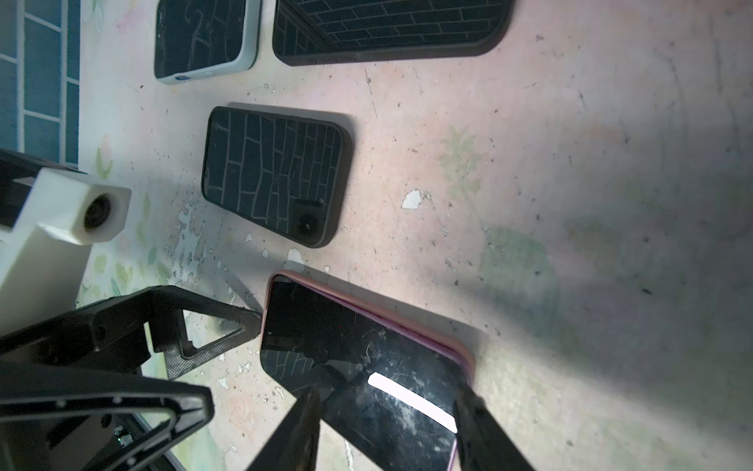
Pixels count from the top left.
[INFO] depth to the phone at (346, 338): 163 mm
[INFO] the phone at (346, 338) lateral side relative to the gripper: left
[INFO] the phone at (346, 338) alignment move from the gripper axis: left by 21 mm, then down by 33 mm
